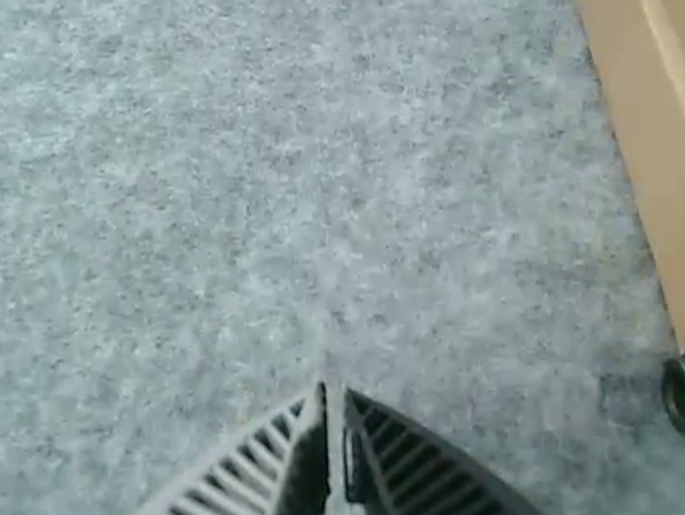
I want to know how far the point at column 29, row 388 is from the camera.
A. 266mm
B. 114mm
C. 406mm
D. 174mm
D

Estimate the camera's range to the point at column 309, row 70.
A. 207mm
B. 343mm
A

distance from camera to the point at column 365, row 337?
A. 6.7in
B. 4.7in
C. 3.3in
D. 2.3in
A

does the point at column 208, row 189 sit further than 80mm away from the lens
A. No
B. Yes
B

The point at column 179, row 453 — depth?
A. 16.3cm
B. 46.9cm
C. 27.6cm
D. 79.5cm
A

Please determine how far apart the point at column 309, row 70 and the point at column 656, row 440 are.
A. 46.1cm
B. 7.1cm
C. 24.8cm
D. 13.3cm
D

